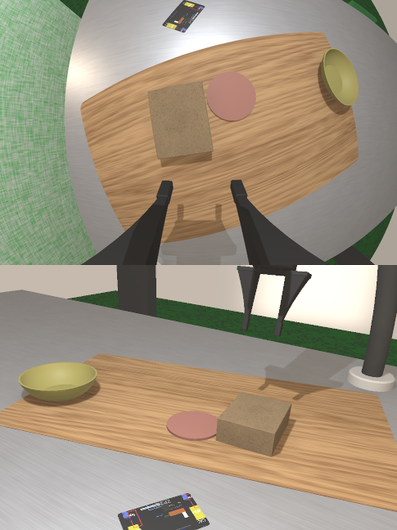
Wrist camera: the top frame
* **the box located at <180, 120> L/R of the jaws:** left
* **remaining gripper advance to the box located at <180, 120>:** 112 millimetres
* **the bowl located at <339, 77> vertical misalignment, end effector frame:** 131 millimetres up
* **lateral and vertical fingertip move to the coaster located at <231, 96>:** 51 millimetres to the right, then 61 millimetres up
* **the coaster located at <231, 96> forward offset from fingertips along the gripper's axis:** 154 millimetres
